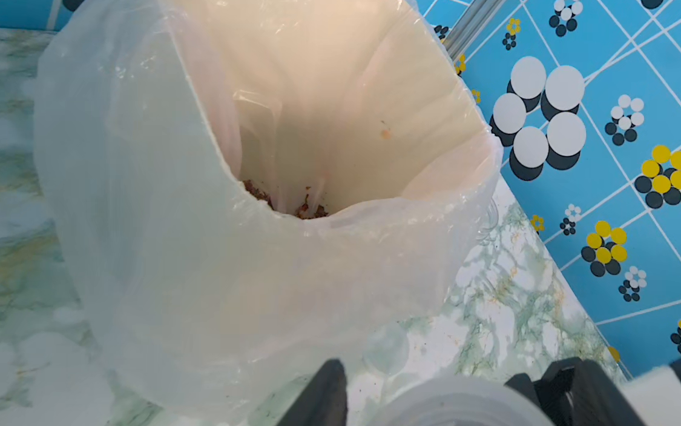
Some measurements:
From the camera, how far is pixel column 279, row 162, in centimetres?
44.7

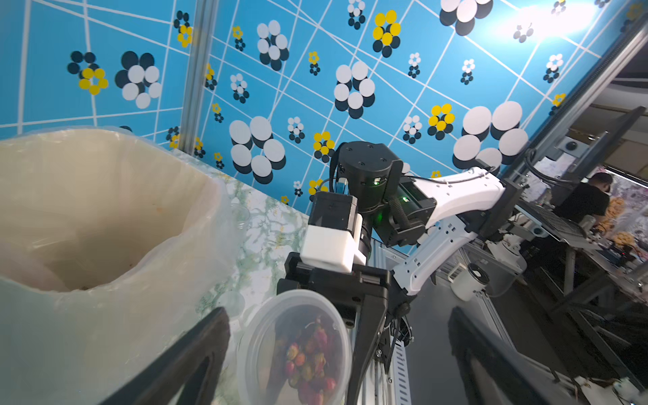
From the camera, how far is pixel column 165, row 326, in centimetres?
22.8

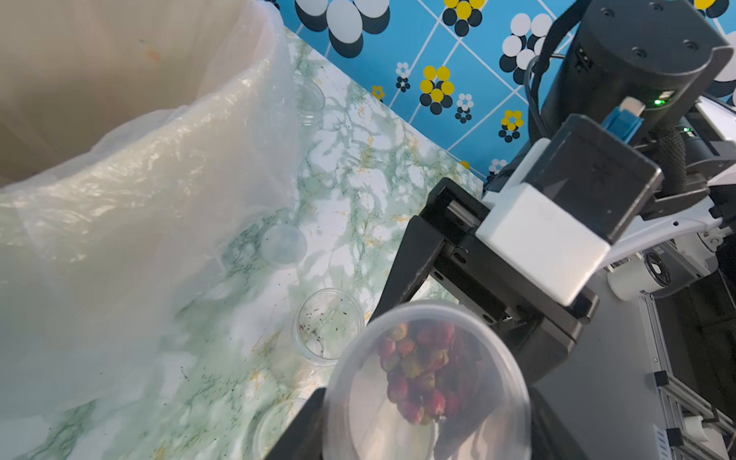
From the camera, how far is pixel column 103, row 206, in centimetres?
14.9

